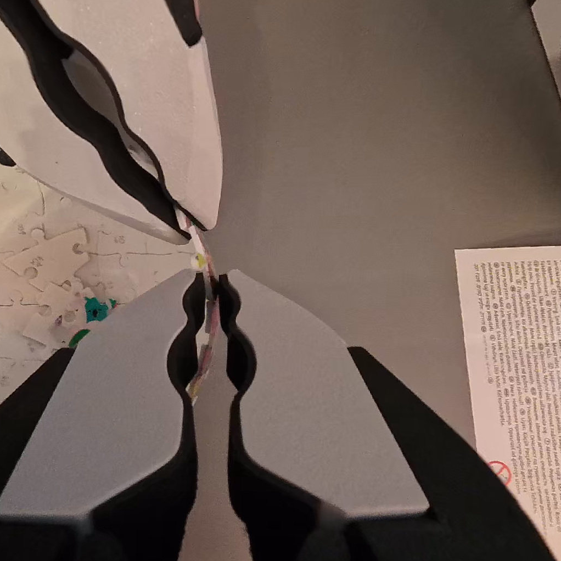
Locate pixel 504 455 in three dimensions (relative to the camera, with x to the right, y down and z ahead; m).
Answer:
(0.104, 0.085, 0.225)

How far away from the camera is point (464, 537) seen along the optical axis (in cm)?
6.4

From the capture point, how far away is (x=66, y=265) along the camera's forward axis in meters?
0.191

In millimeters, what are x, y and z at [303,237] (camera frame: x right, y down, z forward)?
(10, -22, 238)

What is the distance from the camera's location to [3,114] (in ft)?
0.361

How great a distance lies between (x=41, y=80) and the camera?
0.107 meters

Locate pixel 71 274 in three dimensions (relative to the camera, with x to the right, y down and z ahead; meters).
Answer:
(-0.097, -0.002, 0.192)

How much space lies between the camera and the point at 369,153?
25.5cm

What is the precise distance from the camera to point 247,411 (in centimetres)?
7.9

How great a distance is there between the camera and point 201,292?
12.2cm

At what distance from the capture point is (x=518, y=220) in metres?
0.256

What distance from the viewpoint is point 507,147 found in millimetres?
266
